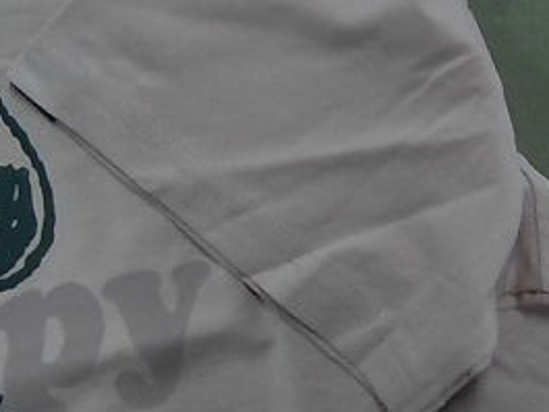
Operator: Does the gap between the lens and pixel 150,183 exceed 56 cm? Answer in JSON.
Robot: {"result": false}
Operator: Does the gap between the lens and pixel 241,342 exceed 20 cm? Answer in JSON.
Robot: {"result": true}
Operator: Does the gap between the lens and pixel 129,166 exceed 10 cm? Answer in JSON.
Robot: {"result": true}
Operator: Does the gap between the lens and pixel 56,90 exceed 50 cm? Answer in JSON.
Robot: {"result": false}
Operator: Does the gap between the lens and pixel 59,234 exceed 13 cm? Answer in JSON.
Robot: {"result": true}
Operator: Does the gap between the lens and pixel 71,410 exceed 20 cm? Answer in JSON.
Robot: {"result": true}
